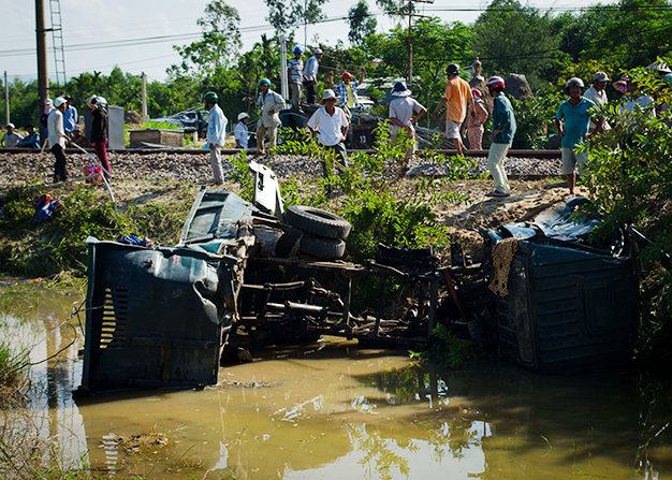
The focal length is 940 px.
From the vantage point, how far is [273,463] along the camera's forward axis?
7234 mm

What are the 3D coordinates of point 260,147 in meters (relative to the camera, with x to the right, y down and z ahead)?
(-1.49, -1.82, 18.55)

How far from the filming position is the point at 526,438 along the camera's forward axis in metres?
7.80

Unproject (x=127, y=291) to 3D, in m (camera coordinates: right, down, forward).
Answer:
(-1.89, 0.47, 8.55)

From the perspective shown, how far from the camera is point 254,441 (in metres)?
7.77

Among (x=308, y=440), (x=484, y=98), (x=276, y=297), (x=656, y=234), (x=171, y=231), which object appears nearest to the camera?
(x=308, y=440)

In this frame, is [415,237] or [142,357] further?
[415,237]

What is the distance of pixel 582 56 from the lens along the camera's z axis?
41.4 metres

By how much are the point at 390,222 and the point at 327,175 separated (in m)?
1.69

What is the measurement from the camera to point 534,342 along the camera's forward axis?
9391 millimetres

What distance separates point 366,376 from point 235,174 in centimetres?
567

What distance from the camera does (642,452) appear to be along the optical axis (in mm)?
7410

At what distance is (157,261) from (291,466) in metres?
2.51

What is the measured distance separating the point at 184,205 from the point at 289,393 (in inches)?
308

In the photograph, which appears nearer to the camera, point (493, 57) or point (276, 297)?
point (276, 297)

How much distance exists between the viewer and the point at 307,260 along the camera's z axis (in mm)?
11047

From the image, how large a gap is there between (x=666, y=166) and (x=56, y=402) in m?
6.31

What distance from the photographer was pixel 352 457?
7430mm

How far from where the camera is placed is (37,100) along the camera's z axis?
7400cm

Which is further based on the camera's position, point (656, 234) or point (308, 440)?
point (656, 234)

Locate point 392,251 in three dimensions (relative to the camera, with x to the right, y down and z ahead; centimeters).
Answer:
(67, 14, 1115)

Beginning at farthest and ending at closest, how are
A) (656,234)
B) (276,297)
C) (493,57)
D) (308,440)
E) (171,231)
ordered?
(493,57) → (171,231) → (276,297) → (656,234) → (308,440)

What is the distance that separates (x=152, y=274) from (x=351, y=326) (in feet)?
9.31
